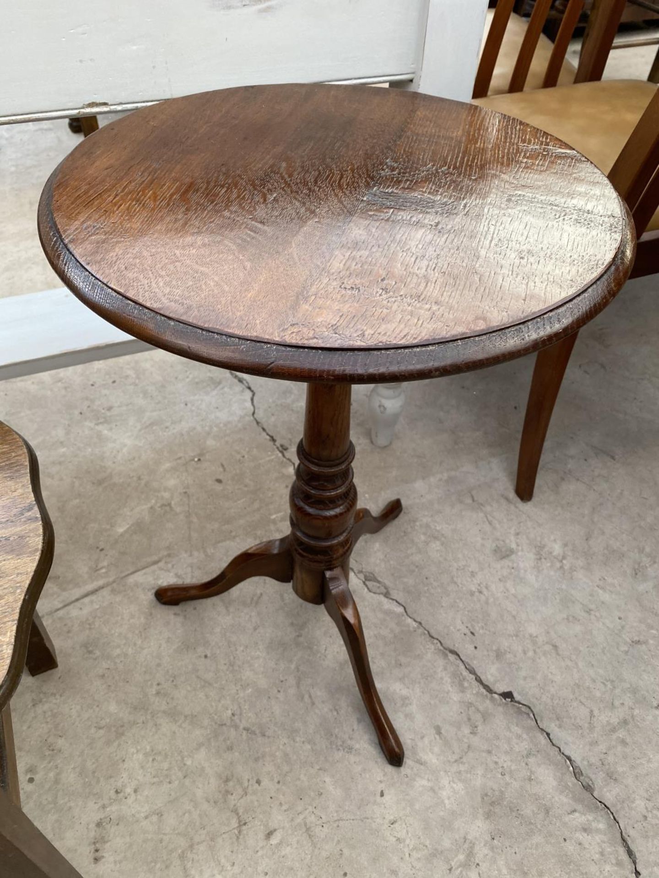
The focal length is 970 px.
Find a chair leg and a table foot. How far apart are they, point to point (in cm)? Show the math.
Chair leg: at (541, 412), depth ≈ 121.8 cm
Table foot: at (359, 658), depth ≈ 102.1 cm
Offset in the image plane ≈ 35.6 cm
Depth offset = 121.8 - 102.1 = 19.7 cm
Total distance = sqrt(offset in the image plane^2 + depth offset^2) = sqrt(35.6^2 + 19.7^2) = 40.7 cm
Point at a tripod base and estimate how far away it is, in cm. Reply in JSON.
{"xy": [319, 543], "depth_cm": 100.7}
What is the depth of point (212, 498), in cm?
127.0
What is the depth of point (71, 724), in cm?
103.2
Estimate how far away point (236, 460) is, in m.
1.326
